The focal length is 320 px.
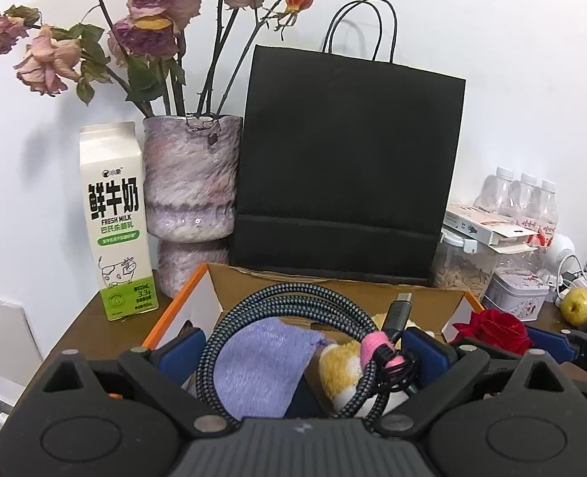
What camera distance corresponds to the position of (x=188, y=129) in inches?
12.17

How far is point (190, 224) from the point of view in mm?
347

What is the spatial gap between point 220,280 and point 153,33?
27.5 centimetres

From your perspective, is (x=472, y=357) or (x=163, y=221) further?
(x=163, y=221)

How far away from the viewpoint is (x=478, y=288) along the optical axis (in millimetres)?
406

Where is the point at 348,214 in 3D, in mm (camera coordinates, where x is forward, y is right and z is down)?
(366, 63, -29)

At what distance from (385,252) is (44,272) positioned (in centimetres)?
64.4

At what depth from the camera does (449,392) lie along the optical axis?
0.067 meters

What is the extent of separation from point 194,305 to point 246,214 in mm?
120

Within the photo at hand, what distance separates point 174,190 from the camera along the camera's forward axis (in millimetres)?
331

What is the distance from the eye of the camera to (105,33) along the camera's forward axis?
0.310 meters

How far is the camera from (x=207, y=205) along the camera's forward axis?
1.148 feet

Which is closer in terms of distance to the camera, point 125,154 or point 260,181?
point 125,154

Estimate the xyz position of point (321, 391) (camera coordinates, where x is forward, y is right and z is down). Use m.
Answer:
(0.256, 0.024, 0.134)

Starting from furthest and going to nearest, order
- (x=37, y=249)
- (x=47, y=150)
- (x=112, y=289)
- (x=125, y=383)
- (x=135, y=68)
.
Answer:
(x=37, y=249), (x=47, y=150), (x=112, y=289), (x=135, y=68), (x=125, y=383)

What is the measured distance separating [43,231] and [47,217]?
0.112 ft

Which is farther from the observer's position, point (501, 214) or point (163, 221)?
point (501, 214)

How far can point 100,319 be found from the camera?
13.34 inches

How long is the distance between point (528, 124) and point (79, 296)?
0.906m

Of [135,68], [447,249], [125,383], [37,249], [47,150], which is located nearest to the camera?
[125,383]

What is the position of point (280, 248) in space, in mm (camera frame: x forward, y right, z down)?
(378, -15, 11)

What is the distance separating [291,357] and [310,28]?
0.420 m

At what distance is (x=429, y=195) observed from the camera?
34.9 cm
